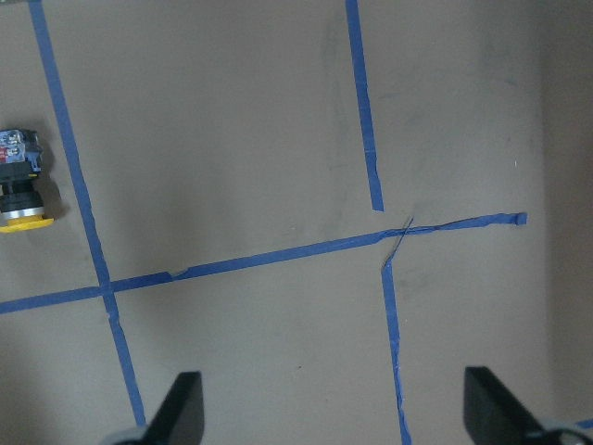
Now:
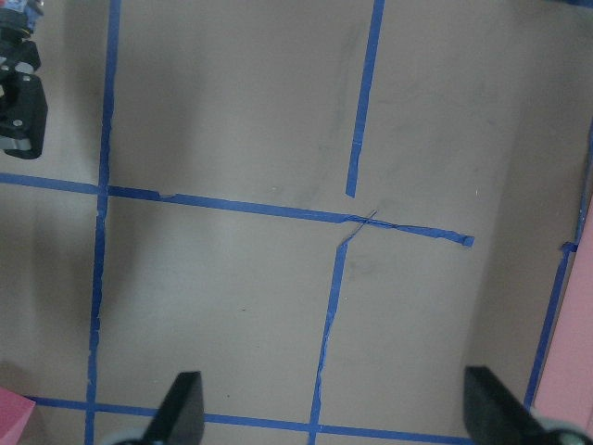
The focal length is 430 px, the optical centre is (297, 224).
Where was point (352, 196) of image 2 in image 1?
[381, 209]
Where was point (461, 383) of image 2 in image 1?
[554, 369]
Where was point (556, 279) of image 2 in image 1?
out of view
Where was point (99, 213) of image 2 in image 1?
[110, 314]
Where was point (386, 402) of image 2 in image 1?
hidden
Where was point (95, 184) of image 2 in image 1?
[96, 284]
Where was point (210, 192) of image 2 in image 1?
[225, 254]
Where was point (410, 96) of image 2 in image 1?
[413, 81]
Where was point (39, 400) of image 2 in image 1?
out of view
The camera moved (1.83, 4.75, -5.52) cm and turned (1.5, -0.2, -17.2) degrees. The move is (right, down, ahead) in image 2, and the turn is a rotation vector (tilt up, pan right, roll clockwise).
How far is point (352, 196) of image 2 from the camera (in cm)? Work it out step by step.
In image 1: (381, 209)
Lens distortion: small
Without the rotation = (381, 209) rotated by (-1.5, 0.2, 17.2) degrees = (382, 246)
Shift in y = 246 − 196 = 50 px
Pixels from centre = 246 − 224 = 22 px
Depth = (focal length × move down − pixels from centre × move ahead) ÷ shift = (430 × 4.75 − 22 × (-5.52)) ÷ 50 = (2042.5 − (-121.44)) ÷ 50 = 2163.94 ÷ 50 = 43.3 cm
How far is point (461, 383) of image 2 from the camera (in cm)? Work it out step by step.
In image 1: (554, 369)
Lens distortion: small
Without the rotation = (554, 369) rotated by (-1.5, 0.2, 17.2) degrees = (502, 453)
Shift in y = 453 − 383 = 70 px
Pixels from centre = 453 − 224 = 229 px
Depth = (focal length × move down − pixels from centre × move ahead) ÷ shift = (430 × 4.75 − 229 × (-5.52)) ÷ 70 = (2042.5 − (-1264.08)) ÷ 70 = 3306.58 ÷ 70 = 47.2 cm
